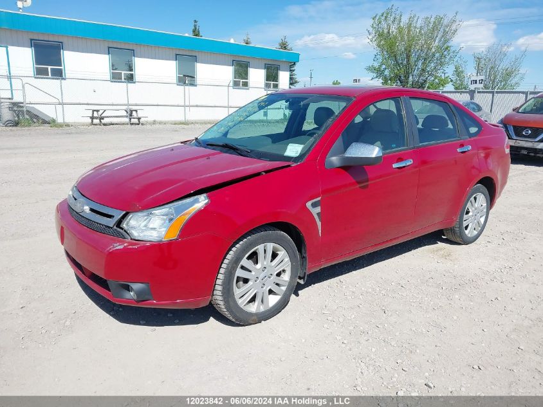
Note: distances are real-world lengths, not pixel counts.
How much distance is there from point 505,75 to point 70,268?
48.0m

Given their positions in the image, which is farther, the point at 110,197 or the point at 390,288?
the point at 390,288

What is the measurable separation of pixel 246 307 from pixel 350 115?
1.83m

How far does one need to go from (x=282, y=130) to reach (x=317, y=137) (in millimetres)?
619

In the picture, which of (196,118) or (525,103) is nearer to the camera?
(525,103)

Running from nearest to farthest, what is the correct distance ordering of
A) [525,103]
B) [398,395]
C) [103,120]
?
[398,395], [525,103], [103,120]

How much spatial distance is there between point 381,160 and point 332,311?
4.29 ft

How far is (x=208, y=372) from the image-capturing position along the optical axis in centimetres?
276

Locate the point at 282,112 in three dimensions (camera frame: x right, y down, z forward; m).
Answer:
(0.11, -0.92, 4.38)

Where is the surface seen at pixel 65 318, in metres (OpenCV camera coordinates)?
(-1.55, 0.87, 3.28)

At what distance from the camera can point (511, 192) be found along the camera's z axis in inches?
309

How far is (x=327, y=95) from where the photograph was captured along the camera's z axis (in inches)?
161

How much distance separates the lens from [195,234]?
285cm

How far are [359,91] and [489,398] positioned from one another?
2.69m

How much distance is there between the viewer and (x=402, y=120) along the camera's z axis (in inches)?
165

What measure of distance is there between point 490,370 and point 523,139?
9738 mm

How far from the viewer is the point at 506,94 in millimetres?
21869

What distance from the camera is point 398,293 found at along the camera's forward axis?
12.7 ft

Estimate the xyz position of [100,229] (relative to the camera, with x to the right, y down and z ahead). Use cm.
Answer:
(-117, 18, 299)

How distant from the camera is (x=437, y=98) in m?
4.71

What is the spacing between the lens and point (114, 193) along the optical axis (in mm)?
3120

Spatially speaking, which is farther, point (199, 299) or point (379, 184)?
point (379, 184)

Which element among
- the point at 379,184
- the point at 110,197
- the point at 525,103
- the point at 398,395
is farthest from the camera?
the point at 525,103
